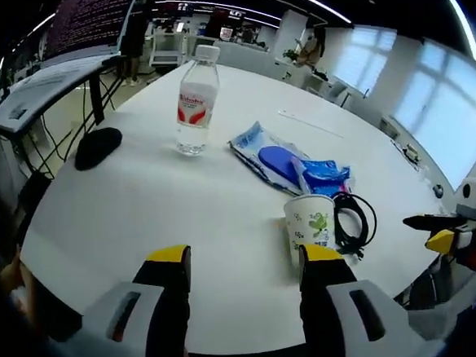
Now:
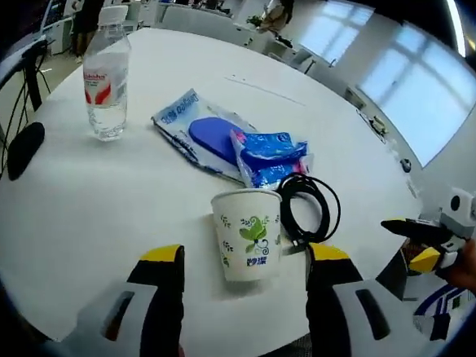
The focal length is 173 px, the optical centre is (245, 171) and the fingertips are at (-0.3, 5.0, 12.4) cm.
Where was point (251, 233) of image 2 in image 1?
[317, 224]
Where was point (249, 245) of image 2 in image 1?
[316, 233]
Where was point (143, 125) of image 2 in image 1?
[220, 147]
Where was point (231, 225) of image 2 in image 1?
[302, 219]
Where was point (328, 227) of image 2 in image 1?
[367, 235]
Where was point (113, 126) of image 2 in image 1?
[199, 144]
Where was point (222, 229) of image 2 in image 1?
[294, 223]
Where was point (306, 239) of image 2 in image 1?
[351, 242]
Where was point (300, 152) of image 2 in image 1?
[345, 175]
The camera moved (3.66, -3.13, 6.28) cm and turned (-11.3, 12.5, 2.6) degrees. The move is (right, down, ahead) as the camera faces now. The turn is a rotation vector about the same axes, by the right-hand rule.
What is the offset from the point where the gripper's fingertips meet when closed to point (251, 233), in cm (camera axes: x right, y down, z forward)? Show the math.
In image 1: (317, 224)
Lens distortion: small
With the camera's turn undone = (317, 224) rotated by (11.3, -12.5, -2.6) degrees = (275, 184)
Disparity in y = 184 - 233 = -49 px
Pixels from centre = 184 - 171 = 13 px
Depth = (focal length * move down - pixels from centre * move ahead) / disparity = (173 * (-3.13) - 13 * 6.28) / (-49) = (-541.49 - 81.64) / (-49) = -623.13 / (-49) = 12.7 cm
Right of the camera ≈ 0.5 cm
Down from the camera ≈ 4.8 cm
Offset = (right, down, depth) - fingertips = (0.5, 4.8, 12.7) - (-0.3, 5.0, 12.4) = (0.8, -0.2, 0.3) cm
Between the fingers? yes
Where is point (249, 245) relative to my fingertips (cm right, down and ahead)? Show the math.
In image 1: (316, 233)
Lens distortion: large, but it mostly cancels out here
With the camera's turn undone = (316, 233) rotated by (11.3, -12.5, -2.6) degrees = (274, 192)
Disparity in y = 192 - 245 = -53 px
Pixels from centre = 192 - 171 = 21 px
Depth = (focal length * move down - pixels from centre * move ahead) / disparity = (173 * (-3.13) - 21 * 6.28) / (-53) = (-541.49 - 131.88) / (-53) = -673.37 / (-53) = 12.7 cm
Right of the camera ≈ 0.3 cm
Down from the camera ≈ 5.8 cm
Offset = (right, down, depth) - fingertips = (0.3, 5.8, 12.7) - (-0.3, 5.0, 12.4) = (0.6, 0.8, 0.3) cm
Between the fingers? yes
